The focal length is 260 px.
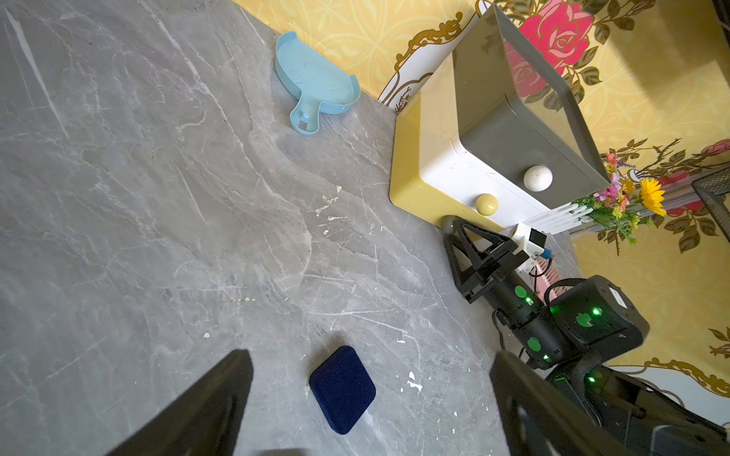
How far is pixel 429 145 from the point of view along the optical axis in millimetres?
346

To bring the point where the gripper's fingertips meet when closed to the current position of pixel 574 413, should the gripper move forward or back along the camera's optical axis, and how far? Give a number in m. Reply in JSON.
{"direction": "back", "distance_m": 0.030}

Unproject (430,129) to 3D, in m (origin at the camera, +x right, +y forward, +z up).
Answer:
(0.090, 0.360, 0.121)

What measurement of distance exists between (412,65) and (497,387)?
494mm

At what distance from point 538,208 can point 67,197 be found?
51.6 cm

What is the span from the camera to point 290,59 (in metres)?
0.401

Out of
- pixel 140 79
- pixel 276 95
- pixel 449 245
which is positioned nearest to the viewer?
pixel 140 79

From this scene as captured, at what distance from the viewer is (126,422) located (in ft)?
0.609

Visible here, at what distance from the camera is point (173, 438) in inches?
2.50

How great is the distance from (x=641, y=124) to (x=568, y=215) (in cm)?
20.7

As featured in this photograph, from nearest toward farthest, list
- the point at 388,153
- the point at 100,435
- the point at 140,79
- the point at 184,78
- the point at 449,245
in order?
the point at 100,435 < the point at 140,79 < the point at 184,78 < the point at 449,245 < the point at 388,153

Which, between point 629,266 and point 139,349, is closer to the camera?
point 139,349

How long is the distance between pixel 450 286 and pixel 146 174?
413 millimetres

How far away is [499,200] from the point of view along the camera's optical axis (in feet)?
1.179

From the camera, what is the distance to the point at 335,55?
46.0 centimetres

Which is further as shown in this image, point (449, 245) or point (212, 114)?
point (449, 245)

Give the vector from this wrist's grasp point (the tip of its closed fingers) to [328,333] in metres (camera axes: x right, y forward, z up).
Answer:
(-0.044, 0.190, -0.067)

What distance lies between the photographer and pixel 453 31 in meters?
0.416

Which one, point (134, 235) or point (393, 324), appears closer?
point (134, 235)

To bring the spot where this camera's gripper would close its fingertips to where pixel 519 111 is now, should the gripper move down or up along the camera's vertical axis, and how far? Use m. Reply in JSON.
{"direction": "up", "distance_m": 0.150}

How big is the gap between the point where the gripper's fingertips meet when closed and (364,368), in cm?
19.7

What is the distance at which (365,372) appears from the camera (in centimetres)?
26.7

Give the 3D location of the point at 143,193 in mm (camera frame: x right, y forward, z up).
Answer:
(-212, 241, 25)

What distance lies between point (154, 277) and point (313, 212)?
0.554 feet

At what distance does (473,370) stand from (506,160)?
28.5 centimetres

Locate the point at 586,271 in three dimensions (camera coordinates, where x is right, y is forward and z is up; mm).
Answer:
(646, 754, -139)

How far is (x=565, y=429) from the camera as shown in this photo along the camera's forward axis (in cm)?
6.3
